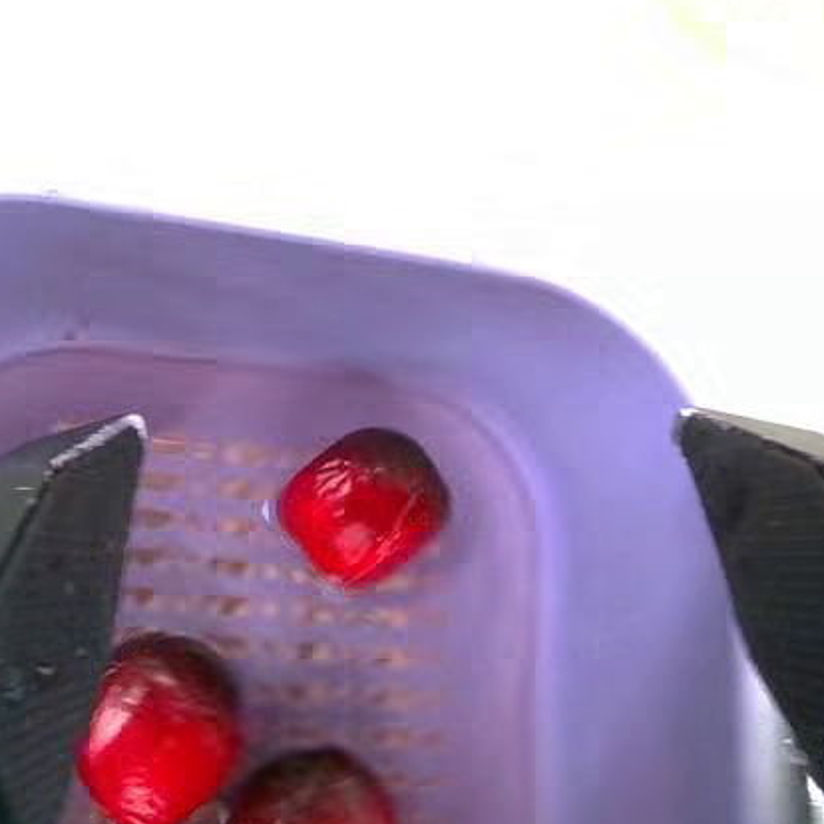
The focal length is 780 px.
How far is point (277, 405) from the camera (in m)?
0.167
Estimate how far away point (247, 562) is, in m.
0.162
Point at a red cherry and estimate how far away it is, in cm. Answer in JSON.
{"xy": [369, 502], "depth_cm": 15.5}
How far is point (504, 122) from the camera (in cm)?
22.3
